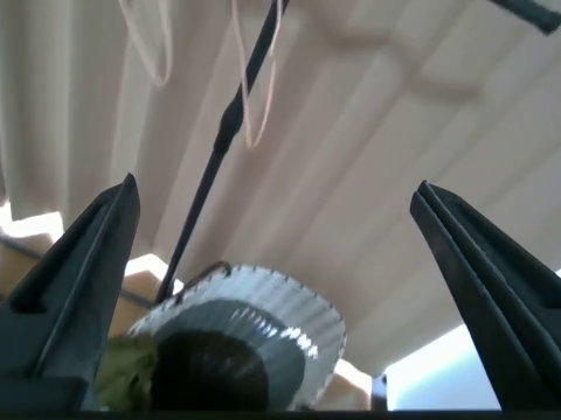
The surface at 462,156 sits 83.9 cm from the camera.
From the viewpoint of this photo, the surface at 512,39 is 66.1 cm away.
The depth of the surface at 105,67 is 75.4 cm.
